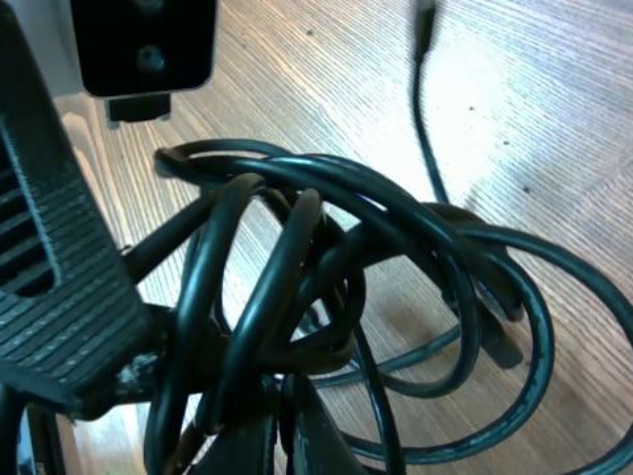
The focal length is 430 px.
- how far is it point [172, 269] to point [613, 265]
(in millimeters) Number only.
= 286
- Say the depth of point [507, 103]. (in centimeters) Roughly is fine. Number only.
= 24
